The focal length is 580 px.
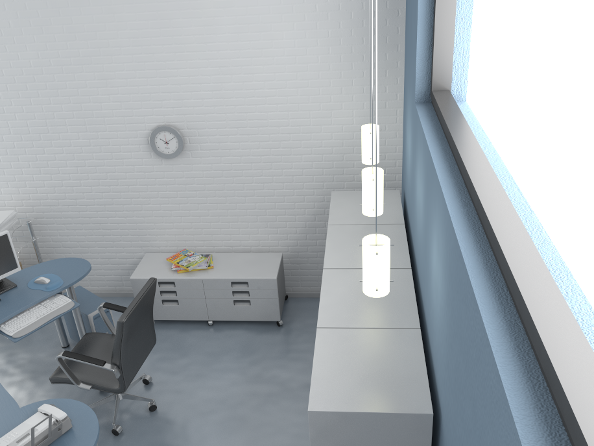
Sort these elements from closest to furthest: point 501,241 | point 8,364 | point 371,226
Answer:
point 501,241 < point 371,226 < point 8,364

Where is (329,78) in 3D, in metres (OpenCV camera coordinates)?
(0.25, -1.08, 4.33)

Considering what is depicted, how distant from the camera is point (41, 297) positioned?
13.4ft

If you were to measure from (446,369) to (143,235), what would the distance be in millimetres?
3516

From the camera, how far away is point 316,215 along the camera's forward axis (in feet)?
15.9

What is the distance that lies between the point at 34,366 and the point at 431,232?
3.50 m

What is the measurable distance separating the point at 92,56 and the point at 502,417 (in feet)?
13.5

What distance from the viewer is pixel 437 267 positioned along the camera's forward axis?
8.08 ft

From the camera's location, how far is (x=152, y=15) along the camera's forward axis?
4247 mm

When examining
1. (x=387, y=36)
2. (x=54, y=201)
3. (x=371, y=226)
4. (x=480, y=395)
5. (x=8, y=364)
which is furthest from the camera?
(x=54, y=201)

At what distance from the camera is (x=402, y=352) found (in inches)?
107

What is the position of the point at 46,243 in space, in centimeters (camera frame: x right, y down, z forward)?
(-229, 18, 526)

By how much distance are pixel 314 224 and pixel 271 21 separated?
167 centimetres

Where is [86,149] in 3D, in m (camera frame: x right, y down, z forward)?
(-1.75, -0.61, 4.79)

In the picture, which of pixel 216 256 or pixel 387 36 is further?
pixel 216 256

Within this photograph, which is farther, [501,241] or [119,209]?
[119,209]

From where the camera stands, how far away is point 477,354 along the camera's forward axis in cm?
161

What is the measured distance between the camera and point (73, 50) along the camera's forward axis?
442 centimetres

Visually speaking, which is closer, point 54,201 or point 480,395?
point 480,395

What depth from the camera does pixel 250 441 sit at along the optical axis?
12.4ft

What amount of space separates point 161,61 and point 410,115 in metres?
1.95

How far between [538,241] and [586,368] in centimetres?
73

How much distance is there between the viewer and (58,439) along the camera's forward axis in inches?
114
